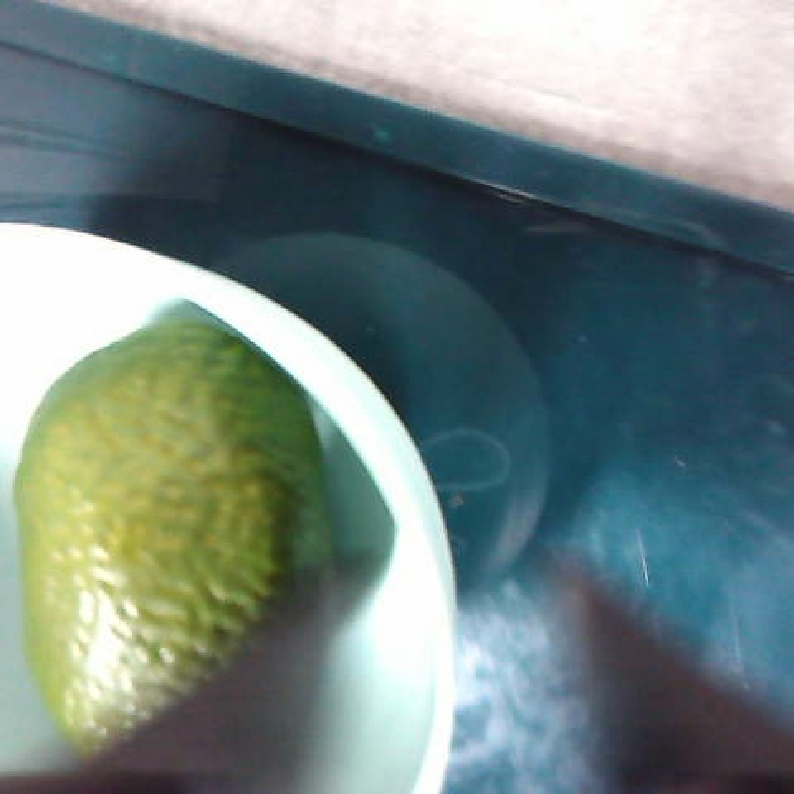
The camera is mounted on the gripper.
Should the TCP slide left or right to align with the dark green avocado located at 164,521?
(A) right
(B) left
B
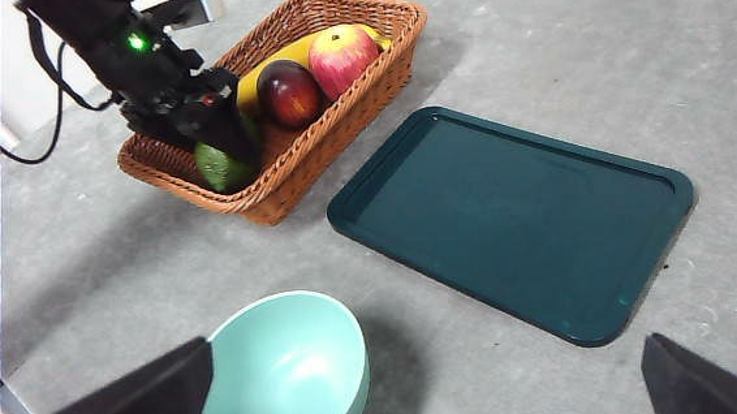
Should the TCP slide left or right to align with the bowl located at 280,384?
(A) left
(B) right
A
